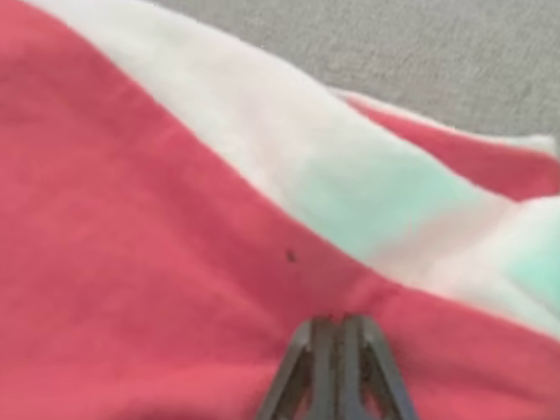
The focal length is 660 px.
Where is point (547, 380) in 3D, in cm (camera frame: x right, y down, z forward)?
(3.7, 2.3, 8.7)

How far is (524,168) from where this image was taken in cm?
11.6

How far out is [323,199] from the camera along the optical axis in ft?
0.341

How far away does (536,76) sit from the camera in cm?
16.4

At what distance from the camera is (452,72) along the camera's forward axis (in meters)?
0.166

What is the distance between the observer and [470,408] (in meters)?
0.088

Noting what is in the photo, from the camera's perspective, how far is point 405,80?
0.163 meters

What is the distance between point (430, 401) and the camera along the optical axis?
0.090 m

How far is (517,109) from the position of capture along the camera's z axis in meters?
0.153

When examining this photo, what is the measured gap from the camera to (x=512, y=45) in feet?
0.580
